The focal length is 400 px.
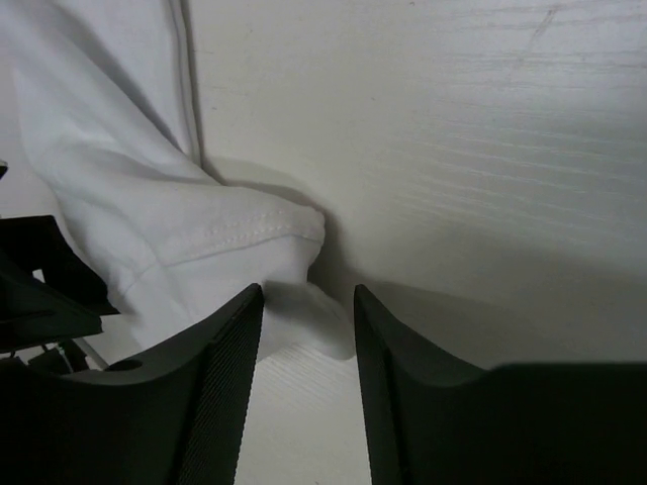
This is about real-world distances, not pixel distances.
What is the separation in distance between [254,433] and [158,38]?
10.44 inches

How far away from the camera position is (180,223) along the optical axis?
164 mm

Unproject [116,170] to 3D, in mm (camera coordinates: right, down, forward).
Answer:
(-106, -40, 200)

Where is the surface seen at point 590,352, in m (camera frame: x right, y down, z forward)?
(0.074, 0.029, 0.108)

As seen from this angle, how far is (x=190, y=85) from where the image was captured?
0.182 m

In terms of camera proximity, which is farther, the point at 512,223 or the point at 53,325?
the point at 53,325

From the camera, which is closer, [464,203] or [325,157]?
[464,203]

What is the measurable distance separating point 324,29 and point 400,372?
0.106 metres

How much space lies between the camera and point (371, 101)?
123 millimetres

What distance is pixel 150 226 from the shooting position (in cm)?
17.3

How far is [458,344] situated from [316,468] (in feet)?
0.534

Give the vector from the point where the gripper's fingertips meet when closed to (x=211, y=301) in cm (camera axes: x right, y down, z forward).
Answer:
(-4.4, 0.7, 2.7)

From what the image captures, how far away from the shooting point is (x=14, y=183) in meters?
0.497

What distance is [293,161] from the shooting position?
15.6 centimetres

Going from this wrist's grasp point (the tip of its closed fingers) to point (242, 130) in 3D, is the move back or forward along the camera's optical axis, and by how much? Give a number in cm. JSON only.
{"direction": "forward", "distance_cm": 2.0}

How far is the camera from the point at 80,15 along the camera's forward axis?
0.733 ft

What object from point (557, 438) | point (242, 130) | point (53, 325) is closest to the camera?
point (557, 438)

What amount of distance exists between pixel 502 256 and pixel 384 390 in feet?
0.208

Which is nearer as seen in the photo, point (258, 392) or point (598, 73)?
point (598, 73)

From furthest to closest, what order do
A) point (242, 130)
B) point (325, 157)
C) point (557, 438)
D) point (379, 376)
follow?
point (242, 130) > point (325, 157) > point (379, 376) > point (557, 438)

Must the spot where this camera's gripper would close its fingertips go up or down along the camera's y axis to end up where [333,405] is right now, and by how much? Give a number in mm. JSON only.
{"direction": "down", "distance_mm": 66}

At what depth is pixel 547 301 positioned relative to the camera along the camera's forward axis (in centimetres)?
11.1

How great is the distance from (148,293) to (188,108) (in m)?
0.180

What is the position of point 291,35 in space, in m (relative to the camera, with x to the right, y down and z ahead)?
(-0.011, -0.072, 0.133)

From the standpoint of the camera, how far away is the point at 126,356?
468 millimetres

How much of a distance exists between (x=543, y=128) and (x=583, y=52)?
0.017 meters

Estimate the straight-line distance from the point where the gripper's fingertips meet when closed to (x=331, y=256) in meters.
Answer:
0.021
